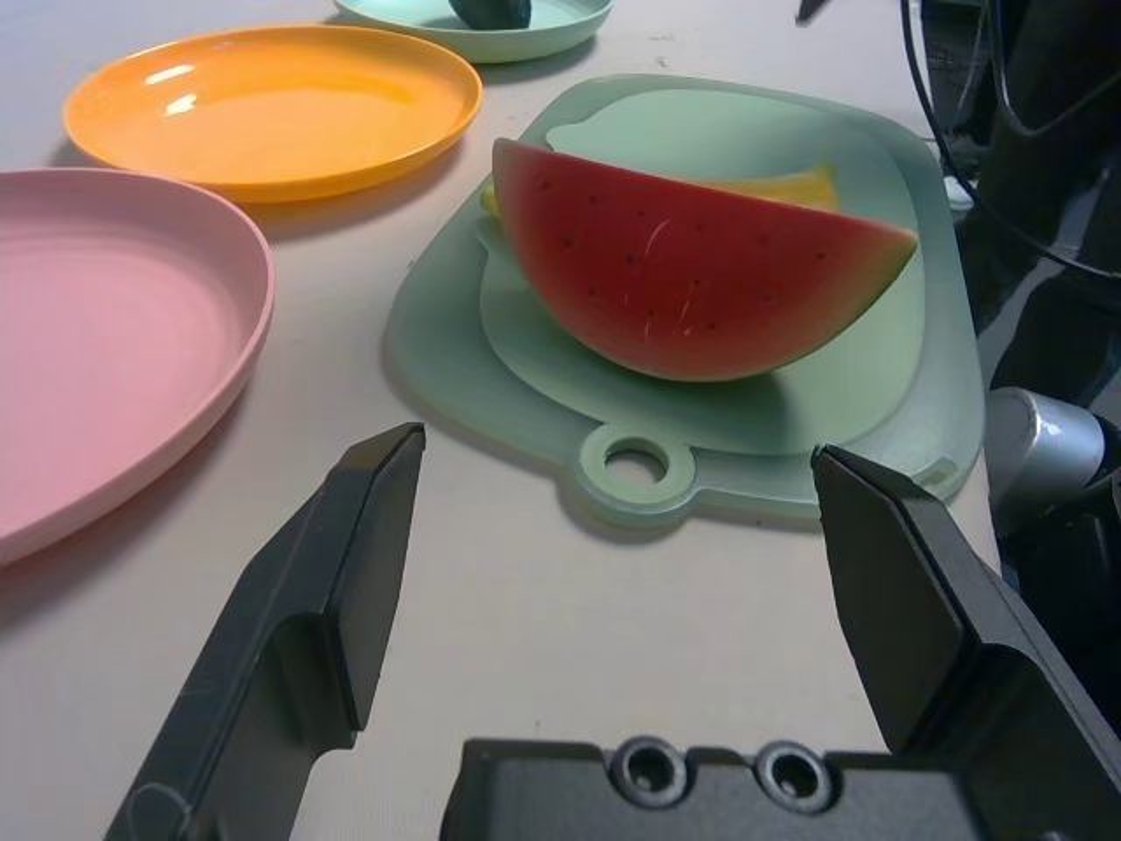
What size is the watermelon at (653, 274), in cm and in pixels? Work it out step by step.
Real size ≈ 11.6 cm
Edges: (510, 242), (856, 319)
Size in pixels = √((856 − 510)² + (319 − 242)²) = 354 px
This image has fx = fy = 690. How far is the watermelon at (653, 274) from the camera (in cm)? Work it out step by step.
Depth = focal length × real size / size in pixels = 690 × 11.6 / 354 = 22.6 cm
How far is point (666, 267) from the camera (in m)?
0.216
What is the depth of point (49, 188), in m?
0.279
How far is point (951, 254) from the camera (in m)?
0.304
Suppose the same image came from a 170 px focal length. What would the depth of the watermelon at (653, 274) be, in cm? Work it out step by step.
Depth = focal length × real size / size in pixels = 170 × 11.6 / 354 = 5.6 cm
